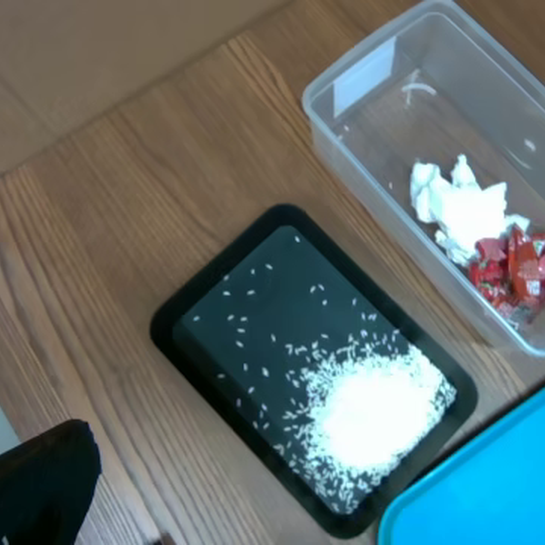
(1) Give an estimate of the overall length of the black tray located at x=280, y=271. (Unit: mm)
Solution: about 288 millimeters
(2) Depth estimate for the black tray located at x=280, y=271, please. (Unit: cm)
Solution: about 50.4 centimeters
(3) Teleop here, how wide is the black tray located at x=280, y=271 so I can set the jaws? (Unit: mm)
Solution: about 197 millimeters
